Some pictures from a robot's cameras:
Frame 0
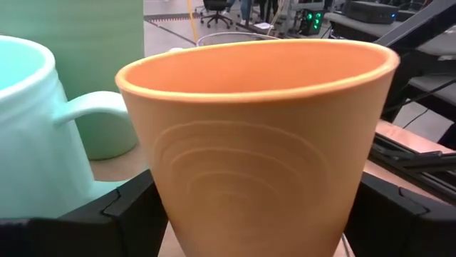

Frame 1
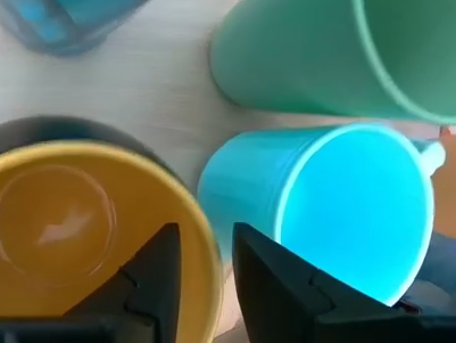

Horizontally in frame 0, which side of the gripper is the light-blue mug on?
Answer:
left
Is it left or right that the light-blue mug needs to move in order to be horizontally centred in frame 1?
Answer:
left
